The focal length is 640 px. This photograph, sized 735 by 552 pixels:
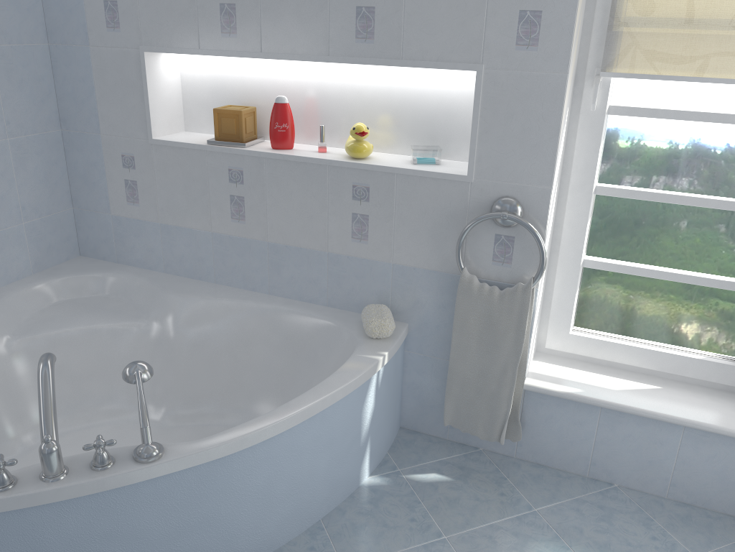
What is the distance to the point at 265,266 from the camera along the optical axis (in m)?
2.45

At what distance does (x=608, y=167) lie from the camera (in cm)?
205

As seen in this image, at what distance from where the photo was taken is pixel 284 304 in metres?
2.42

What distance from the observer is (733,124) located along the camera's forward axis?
1874 millimetres

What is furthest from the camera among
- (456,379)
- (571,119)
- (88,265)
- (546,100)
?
(88,265)

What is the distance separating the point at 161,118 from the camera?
2.48 m

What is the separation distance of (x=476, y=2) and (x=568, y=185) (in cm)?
66

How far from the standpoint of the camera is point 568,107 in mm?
1954

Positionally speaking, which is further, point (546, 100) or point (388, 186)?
point (388, 186)

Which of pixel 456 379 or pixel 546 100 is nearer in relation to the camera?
pixel 546 100

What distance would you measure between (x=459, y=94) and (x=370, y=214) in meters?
0.50

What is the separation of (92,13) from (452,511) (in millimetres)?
2192

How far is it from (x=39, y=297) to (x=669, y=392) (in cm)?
237

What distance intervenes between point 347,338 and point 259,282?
0.48 m

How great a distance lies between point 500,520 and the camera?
6.63ft

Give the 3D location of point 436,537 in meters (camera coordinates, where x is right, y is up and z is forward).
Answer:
(0.21, -0.80, 1.95)

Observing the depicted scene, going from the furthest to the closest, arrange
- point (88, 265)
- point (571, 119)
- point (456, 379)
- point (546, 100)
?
point (88, 265), point (456, 379), point (571, 119), point (546, 100)

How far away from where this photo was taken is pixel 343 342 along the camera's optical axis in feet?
7.38

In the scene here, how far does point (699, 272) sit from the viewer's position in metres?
2.05

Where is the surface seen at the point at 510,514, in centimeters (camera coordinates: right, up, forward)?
(46, -76, 204)

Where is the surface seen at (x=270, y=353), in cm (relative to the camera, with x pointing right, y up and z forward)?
(-37, -29, 241)

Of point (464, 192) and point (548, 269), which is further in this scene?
point (548, 269)

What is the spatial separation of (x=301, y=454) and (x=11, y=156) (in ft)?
5.37
